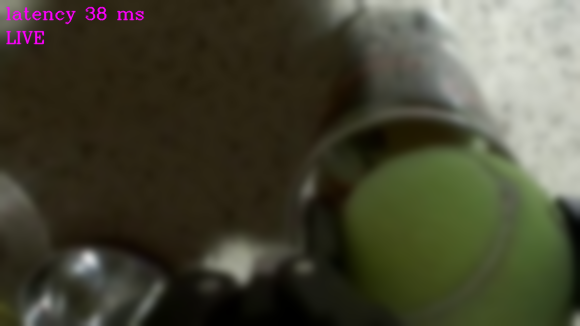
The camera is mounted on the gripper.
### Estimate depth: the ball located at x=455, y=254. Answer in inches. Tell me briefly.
The depth is 5.6 in.

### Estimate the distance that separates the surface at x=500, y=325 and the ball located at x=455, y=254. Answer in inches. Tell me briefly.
About 0.8 in.

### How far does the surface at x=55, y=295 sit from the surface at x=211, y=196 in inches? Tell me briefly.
6.0 in or so.

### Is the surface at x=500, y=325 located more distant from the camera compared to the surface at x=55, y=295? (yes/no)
no

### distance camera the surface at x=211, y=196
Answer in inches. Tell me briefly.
Approximately 17.1 in.

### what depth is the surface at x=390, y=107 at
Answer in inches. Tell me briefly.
It's 7.2 in away.

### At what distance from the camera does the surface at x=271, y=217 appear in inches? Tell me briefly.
Somewhere near 17.0 in.

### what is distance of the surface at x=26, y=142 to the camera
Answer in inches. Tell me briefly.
The depth is 17.3 in.

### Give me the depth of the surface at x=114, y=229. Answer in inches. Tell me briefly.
It's roughly 18.0 in from the lens.

